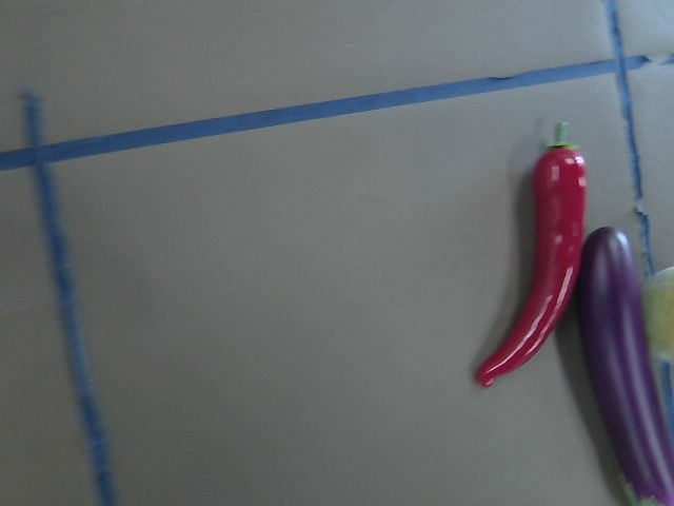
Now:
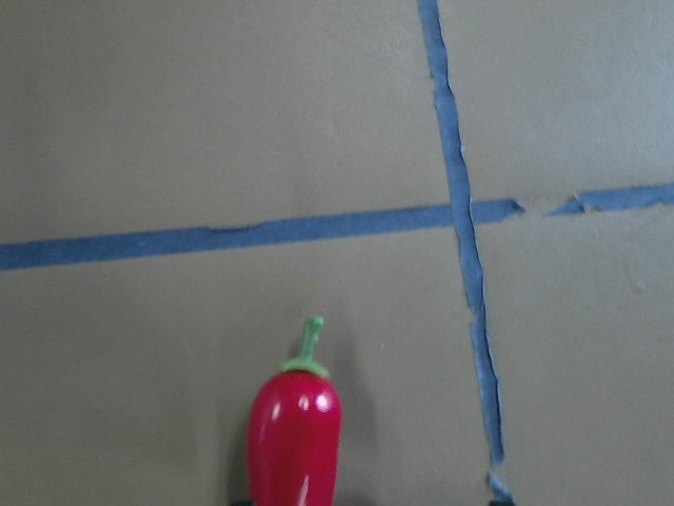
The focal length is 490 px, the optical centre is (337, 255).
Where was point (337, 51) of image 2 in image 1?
out of view
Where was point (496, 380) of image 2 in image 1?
[637, 157]
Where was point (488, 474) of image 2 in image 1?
[634, 205]
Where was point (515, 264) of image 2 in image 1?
[645, 93]
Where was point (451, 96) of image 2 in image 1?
out of view
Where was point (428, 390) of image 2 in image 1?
[606, 164]
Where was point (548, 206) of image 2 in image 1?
[661, 58]
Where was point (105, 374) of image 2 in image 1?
[454, 160]
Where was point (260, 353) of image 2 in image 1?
[525, 147]
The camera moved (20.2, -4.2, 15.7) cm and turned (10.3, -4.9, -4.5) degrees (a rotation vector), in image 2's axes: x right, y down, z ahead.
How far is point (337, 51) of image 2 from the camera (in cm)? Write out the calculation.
Same point in image 1: out of view, so can't triangulate
Depth by eye ≈ 21.8 cm
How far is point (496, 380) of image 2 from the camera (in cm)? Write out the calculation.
Same point in image 1: (637, 157)
Lens distortion: small
Corrected for the turn = (637, 157) rotated by (-10.3, 4.9, 4.5) degrees = (696, 270)
Shift in x = 696 - 496 = 200 px
Pixels from centre = 696 - 337 = 359 px
Depth = (focal length · move right - pixels from centre · move ahead) / shift = (490 · 20.2 - 359 · 15.7) / 200 = (9898 - 5636.3) / 200 = 4261.7 / 200 = 21.3 cm
